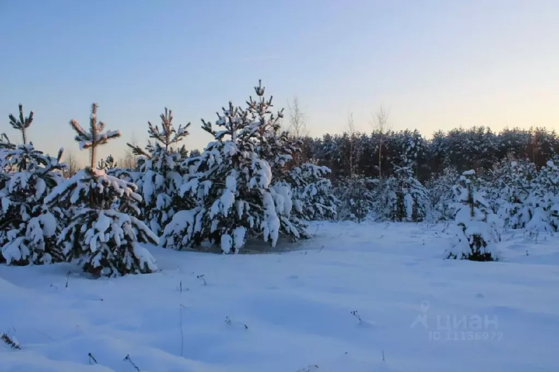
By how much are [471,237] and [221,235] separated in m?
5.27

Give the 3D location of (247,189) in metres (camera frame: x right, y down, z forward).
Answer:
(-0.74, 0.08, 8.90)

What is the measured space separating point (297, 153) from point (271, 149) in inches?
62.4

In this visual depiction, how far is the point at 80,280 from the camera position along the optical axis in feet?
18.8

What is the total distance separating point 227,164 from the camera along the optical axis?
8.92 metres

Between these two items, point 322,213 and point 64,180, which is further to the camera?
point 322,213

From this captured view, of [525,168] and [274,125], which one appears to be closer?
[274,125]

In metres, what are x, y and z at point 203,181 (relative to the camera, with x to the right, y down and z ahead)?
(-1.73, -0.11, 8.67)

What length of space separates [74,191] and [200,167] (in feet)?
11.2

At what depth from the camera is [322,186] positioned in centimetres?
1858

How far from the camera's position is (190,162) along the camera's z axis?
9.31 metres

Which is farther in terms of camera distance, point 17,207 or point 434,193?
point 434,193

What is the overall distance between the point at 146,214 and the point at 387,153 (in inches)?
1547

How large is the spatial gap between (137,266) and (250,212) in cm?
301

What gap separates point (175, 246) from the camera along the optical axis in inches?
352

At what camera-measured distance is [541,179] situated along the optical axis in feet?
41.6

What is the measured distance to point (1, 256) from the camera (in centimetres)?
757

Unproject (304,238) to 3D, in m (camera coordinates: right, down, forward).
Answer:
(0.69, 1.43, 10.40)

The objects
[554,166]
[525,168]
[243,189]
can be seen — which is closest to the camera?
[243,189]

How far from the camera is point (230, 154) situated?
8.40 m

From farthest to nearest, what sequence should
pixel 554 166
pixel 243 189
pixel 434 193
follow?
pixel 434 193 > pixel 554 166 > pixel 243 189

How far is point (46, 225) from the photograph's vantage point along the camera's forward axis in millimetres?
7230

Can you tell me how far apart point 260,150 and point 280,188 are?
1.19m
